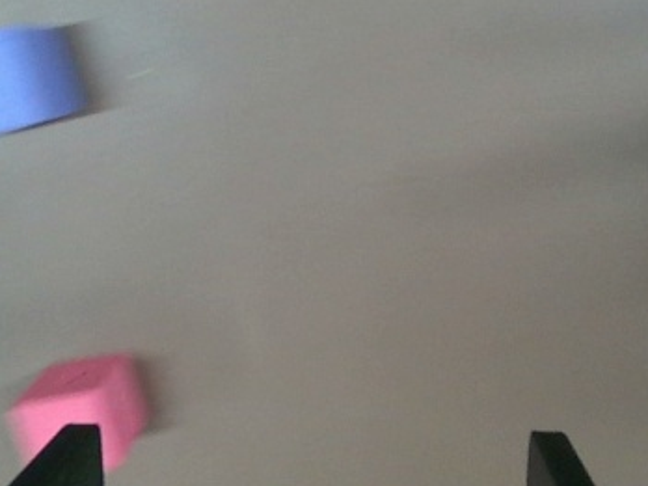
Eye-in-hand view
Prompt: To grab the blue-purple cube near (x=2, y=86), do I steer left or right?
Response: Left

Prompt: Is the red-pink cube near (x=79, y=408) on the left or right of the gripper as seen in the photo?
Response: Left

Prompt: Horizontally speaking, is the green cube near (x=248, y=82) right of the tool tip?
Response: I can't answer that: there isn't a green cube in the photo.

